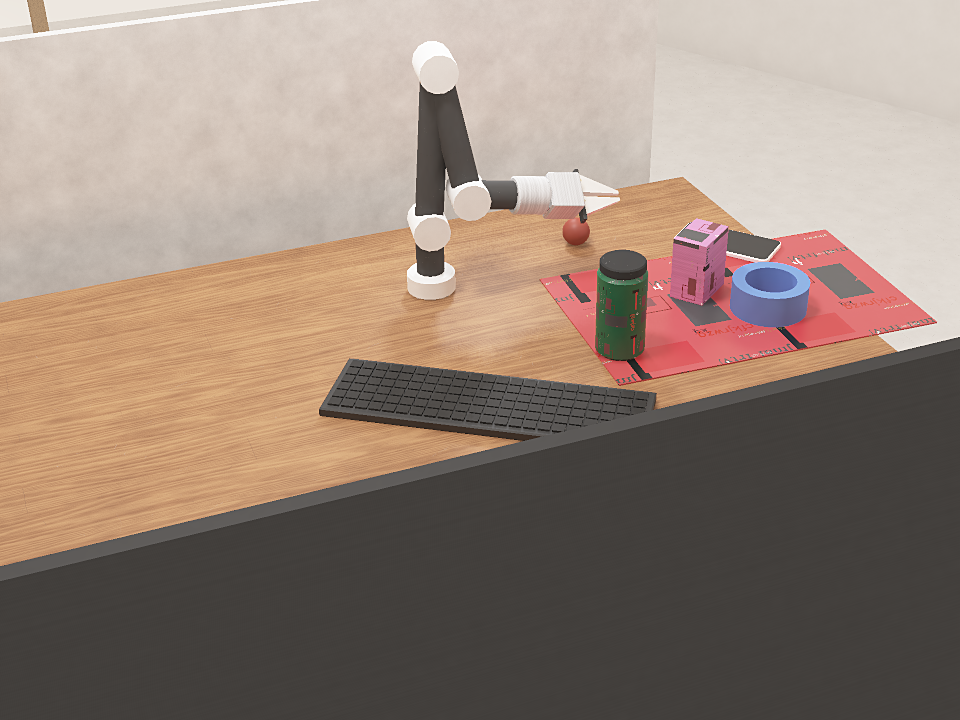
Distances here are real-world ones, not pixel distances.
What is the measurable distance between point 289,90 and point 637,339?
764mm

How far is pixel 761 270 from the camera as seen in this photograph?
2035mm

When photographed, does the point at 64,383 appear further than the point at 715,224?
No

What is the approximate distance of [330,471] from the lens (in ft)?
5.60

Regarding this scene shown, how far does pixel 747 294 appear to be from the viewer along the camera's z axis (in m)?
1.97

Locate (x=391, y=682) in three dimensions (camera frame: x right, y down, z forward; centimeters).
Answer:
(-8.9, 32.5, 136.7)

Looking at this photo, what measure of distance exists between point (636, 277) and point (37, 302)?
0.93 meters

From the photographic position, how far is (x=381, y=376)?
186.0 centimetres

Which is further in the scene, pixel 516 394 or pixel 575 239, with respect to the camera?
pixel 575 239

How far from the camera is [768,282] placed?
2046 mm

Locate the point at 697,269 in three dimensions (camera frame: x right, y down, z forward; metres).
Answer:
(0.322, -0.134, 2.009)

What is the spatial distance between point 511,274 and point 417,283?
166 millimetres

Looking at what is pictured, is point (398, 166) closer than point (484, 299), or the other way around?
point (484, 299)

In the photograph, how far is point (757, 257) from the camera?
214.5 cm

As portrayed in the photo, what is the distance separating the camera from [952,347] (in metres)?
1.43

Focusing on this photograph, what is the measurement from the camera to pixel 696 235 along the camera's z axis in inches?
79.25

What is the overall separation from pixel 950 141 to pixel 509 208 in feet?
10.20
